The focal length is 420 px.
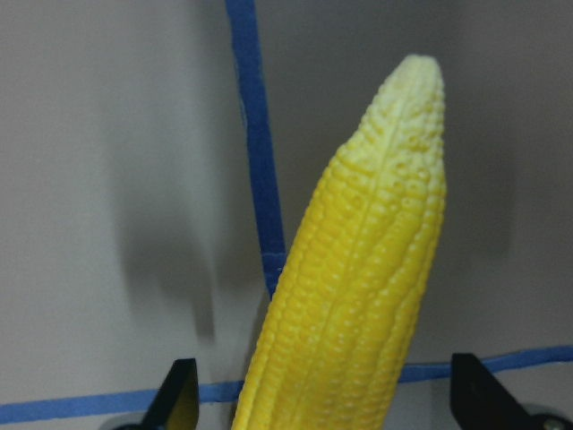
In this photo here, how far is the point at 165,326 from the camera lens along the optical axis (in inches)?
7.35

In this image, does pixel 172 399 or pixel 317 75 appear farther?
pixel 317 75

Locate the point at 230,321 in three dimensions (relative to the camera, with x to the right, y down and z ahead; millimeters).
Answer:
(-28, 47, 186)

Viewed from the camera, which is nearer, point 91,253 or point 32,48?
point 32,48

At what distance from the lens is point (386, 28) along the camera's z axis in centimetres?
15.4

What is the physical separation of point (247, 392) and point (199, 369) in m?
0.043

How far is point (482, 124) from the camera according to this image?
0.165 metres

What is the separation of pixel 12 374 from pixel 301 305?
0.490 ft

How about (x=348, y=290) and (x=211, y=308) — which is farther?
(x=211, y=308)

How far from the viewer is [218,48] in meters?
0.155

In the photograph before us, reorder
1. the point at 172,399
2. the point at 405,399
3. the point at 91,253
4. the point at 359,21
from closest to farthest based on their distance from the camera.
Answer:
the point at 172,399 → the point at 359,21 → the point at 91,253 → the point at 405,399

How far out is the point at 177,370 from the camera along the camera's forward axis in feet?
0.441

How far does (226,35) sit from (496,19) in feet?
0.326

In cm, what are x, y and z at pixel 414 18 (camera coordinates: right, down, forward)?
(4.4, -7.2, 15.3)

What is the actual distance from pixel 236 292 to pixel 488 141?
0.398 feet

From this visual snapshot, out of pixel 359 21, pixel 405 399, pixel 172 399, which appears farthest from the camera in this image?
pixel 405 399

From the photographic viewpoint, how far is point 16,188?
16.9cm

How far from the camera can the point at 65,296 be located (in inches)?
7.16

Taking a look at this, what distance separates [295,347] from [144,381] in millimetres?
94

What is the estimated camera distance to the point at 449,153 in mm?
168

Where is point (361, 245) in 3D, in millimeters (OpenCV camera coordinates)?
(20, 9, 126)

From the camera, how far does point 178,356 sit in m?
0.190

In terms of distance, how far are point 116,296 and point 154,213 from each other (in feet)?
0.138
